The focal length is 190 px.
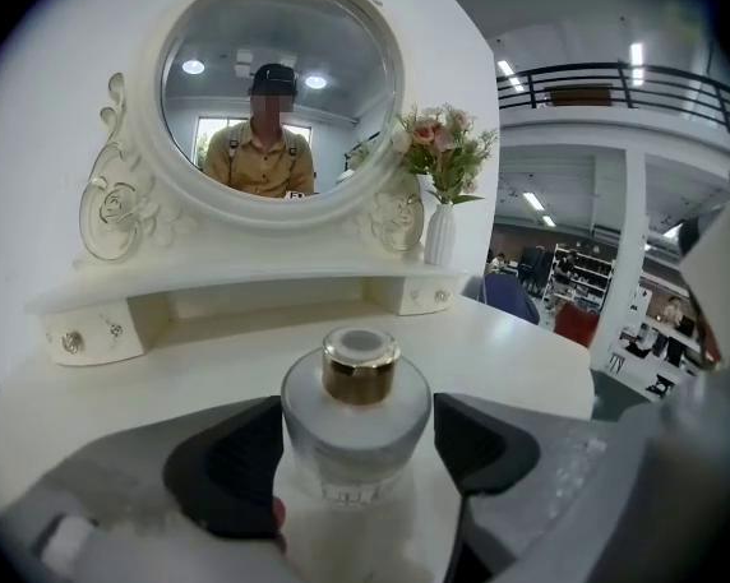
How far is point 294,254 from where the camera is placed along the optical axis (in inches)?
12.54

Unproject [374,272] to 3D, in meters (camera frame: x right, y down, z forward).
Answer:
(0.014, -0.027, 0.273)

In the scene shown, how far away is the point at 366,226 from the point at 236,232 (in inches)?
9.30

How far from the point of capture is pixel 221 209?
232 mm

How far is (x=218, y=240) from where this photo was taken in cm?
24.9

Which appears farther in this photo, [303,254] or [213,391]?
[303,254]

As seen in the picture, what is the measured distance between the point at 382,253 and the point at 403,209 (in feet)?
0.353

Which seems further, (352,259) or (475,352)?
(352,259)

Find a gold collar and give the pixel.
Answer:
(357, 362)

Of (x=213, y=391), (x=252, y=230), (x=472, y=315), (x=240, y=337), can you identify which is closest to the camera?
(x=213, y=391)

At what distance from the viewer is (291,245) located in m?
0.312

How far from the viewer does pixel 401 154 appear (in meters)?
0.320

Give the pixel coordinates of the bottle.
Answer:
(355,417)

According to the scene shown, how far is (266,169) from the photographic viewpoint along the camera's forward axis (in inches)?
30.80

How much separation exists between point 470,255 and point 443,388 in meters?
0.674

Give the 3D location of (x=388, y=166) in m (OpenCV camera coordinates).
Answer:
(0.047, -0.244, 0.339)

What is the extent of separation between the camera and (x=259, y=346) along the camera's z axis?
0.220 m

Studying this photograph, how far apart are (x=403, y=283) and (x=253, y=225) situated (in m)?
0.261

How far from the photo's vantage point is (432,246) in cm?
38.4
